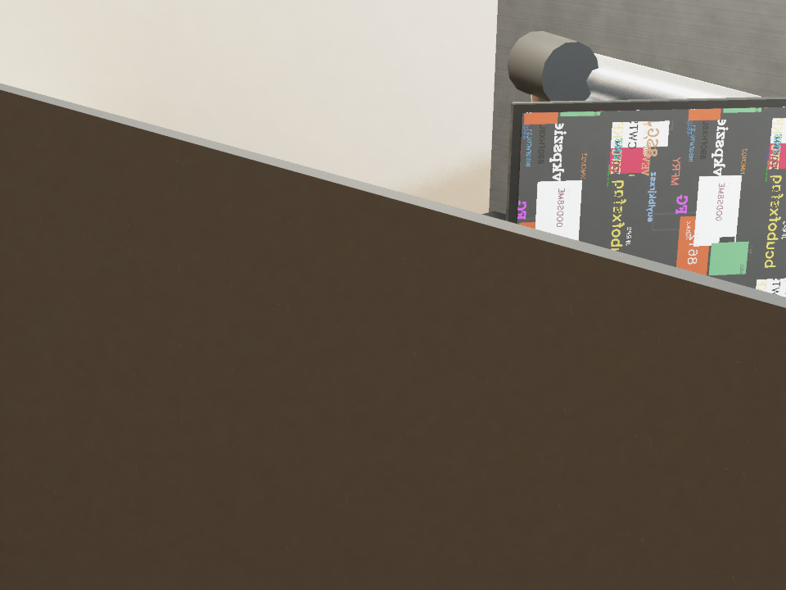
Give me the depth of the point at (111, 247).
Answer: ~5.2 ft.
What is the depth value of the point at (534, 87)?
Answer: ~6.0 ft.
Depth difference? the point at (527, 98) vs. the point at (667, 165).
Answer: ~3.7 ft.
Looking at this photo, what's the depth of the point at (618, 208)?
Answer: ~5.0 ft.
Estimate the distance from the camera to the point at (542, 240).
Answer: ~3.9 ft.
